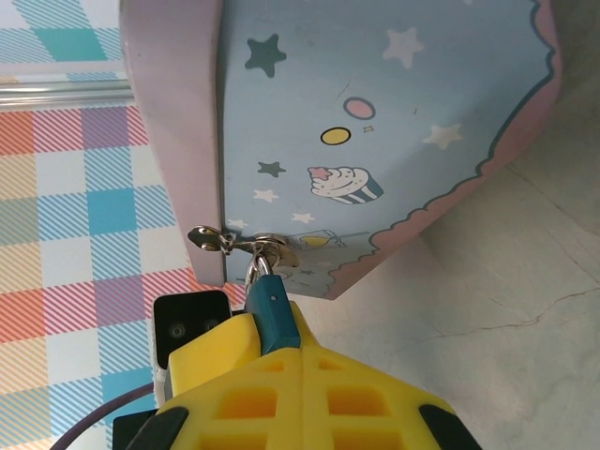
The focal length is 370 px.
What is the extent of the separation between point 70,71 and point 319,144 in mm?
787

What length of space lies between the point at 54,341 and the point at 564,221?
0.792 meters

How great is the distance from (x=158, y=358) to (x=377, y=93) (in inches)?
6.63

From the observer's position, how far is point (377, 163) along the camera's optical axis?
0.301 ft

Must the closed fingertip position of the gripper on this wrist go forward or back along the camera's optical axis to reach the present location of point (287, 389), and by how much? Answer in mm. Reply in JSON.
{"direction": "back", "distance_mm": 23}

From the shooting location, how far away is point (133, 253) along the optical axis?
721 millimetres

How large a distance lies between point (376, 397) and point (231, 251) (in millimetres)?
80

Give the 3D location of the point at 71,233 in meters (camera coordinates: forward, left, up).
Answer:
(0.703, 0.431, -0.015)

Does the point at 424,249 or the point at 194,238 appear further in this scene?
the point at 424,249

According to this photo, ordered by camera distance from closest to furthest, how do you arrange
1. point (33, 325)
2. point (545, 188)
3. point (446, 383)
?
point (545, 188) → point (446, 383) → point (33, 325)

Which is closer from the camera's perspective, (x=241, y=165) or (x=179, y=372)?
(x=241, y=165)

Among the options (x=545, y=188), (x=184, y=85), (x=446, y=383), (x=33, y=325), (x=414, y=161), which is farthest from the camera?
(x=33, y=325)

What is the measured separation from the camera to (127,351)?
27.15 inches

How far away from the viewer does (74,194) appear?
0.715 m

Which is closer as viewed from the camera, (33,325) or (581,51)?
(581,51)

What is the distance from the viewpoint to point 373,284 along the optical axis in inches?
9.85

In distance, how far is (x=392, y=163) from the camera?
9.1cm

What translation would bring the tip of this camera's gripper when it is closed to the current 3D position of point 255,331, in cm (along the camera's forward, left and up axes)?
(2.0, 1.4, 0.3)

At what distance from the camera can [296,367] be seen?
7.8 cm

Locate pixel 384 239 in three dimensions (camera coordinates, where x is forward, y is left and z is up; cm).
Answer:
(13.1, -3.2, -0.5)

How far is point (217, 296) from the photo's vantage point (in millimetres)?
210

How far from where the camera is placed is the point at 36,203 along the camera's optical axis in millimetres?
698

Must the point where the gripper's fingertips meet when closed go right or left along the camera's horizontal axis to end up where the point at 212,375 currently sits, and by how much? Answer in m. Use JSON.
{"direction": "left", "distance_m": 0.026}

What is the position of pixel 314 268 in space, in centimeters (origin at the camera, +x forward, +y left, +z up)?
(15.7, -0.8, -1.8)

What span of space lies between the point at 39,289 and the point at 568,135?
0.808 metres

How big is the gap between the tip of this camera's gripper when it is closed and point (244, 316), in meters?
0.030

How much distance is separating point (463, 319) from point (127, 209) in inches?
27.84
